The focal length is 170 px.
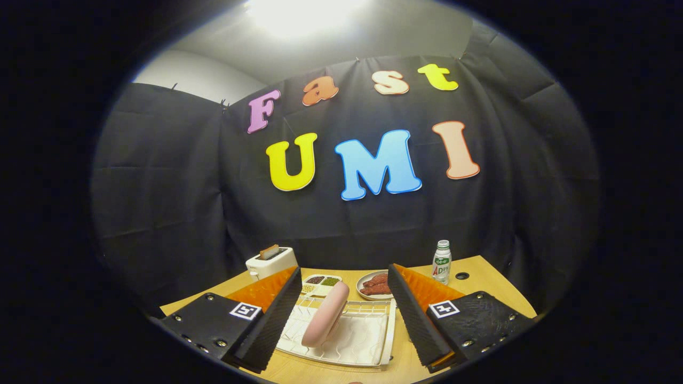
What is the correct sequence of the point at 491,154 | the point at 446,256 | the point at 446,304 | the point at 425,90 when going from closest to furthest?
the point at 446,304
the point at 446,256
the point at 491,154
the point at 425,90

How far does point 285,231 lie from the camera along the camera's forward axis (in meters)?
0.86

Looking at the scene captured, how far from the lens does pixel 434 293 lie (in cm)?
8.8

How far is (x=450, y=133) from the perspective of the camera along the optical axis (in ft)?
2.15

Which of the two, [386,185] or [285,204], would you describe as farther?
[285,204]

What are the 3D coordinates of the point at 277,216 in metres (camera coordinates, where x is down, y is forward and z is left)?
(0.105, 0.869, 0.367)

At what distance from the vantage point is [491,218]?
60.8 cm

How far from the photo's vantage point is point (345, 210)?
786 mm

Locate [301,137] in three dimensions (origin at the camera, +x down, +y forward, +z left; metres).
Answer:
(-0.361, 0.832, 0.232)

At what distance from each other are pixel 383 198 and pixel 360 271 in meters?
0.39

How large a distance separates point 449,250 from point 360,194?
1.506 feet

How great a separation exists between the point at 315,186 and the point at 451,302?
2.596 feet

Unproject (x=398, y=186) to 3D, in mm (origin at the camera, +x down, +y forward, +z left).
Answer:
(-62, 727, -222)

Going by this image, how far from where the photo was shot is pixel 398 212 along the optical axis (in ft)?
2.39

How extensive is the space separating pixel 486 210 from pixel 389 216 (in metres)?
0.47

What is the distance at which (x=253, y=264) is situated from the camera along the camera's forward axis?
506 mm

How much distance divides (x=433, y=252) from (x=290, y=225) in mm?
710

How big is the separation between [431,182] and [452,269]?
1.416 feet

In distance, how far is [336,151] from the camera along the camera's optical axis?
2.602ft

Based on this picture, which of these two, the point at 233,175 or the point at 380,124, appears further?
the point at 233,175

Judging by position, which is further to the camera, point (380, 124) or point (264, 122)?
point (264, 122)

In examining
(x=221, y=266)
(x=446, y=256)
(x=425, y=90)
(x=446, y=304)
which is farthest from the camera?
(x=221, y=266)

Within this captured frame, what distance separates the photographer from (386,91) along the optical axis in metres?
0.73
